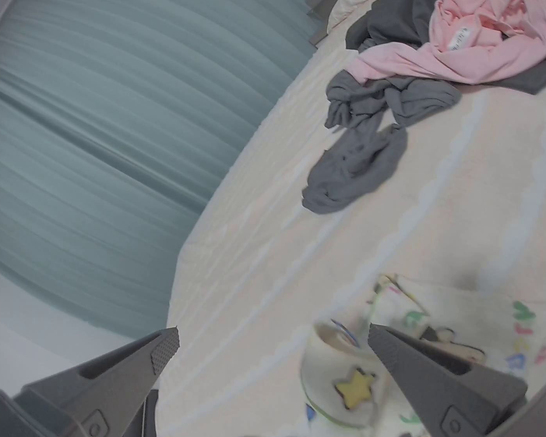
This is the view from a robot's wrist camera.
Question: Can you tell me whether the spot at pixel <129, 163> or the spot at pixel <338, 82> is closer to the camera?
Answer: The spot at pixel <338, 82> is nearer.

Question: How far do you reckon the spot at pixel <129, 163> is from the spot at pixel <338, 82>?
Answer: I'd say 132.1 centimeters.

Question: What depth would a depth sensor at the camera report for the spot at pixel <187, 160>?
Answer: It's roughly 119.0 centimeters from the lens.

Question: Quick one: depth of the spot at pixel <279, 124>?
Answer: About 64.4 centimeters from the camera.

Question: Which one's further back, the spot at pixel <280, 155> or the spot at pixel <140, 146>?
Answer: Farther: the spot at pixel <140, 146>

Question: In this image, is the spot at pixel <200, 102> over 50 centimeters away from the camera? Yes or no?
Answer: Yes.

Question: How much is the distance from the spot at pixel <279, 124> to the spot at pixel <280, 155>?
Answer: Around 24.5 centimeters.

